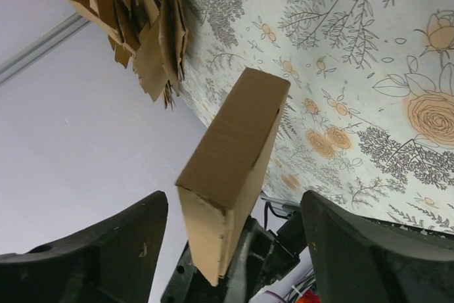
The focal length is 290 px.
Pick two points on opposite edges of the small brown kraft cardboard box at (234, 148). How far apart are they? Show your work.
Real size: about 11.4 cm
Endpoints: (191, 251), (266, 73)
Size in pixels = sqrt((266 - 191)^2 + (251 - 73)^2) = 193 px
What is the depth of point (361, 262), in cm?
8.0
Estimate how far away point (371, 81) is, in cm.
18.6
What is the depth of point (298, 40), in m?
0.214
